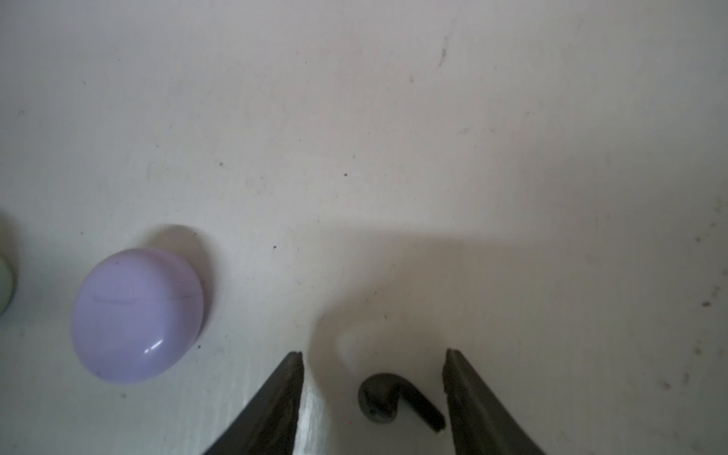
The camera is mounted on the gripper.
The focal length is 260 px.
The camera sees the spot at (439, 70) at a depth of 5in.
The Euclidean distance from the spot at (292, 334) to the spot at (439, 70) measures 5in.
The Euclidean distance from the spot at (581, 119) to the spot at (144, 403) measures 9in.
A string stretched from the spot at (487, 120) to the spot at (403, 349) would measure 4in.
